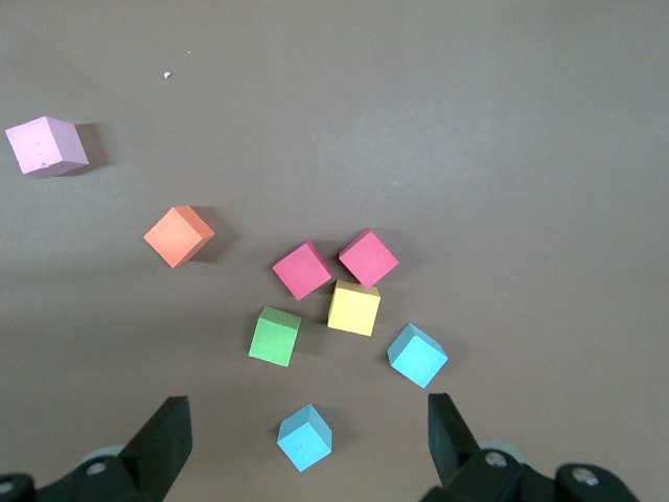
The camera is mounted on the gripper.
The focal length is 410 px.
Operator: If a push sent the orange block @ (182, 232) sliding away from the red block @ (303, 271), which direction would it head from the camera's viewpoint, left or right?
1: left 2: right
Robot: 1
Operator: Which side of the orange block @ (182, 232) do I put my fingers on to slide it farther from the gripper, right or left, in the camera view?
1: left 2: right
Robot: 2
Operator: Relative to the green block @ (277, 326), which way, left or right in the camera view, is the gripper's sideways misalignment?
1: left 2: right
Robot: 2
